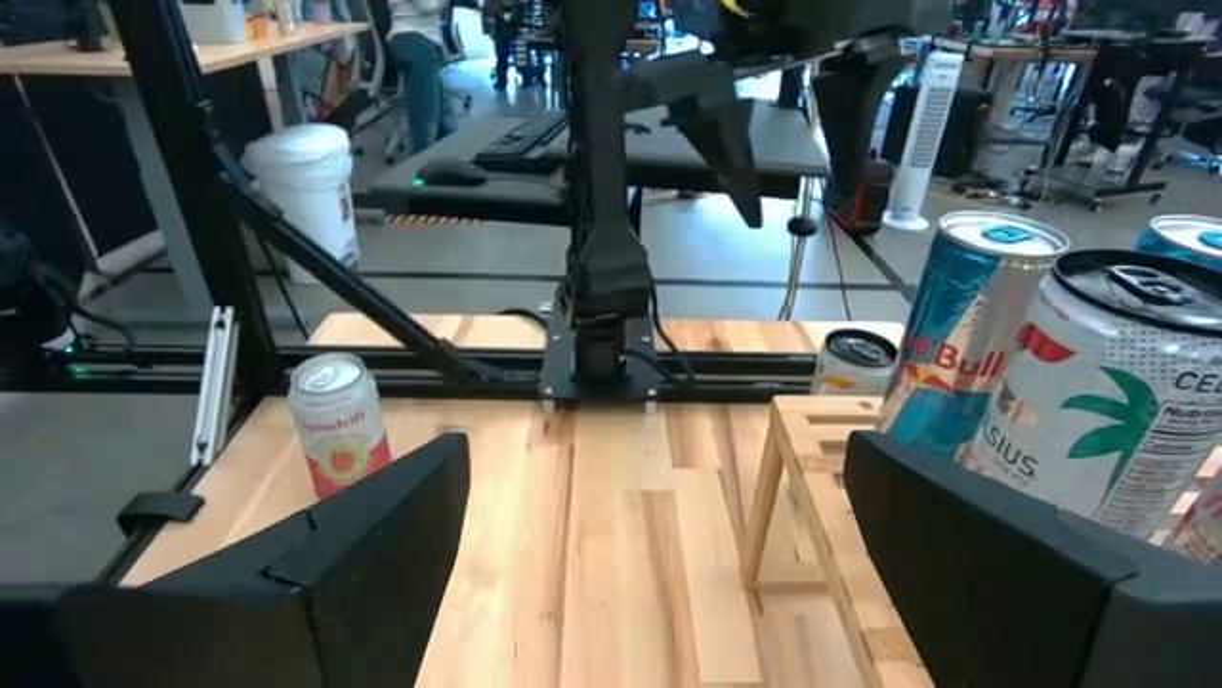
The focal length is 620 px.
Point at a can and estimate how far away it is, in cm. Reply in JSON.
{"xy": [333, 390], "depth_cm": 47.1}
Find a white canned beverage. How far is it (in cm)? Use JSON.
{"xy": [1100, 429], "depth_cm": 17.7}
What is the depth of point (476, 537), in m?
0.51
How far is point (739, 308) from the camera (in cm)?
262.1
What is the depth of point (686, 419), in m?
0.65
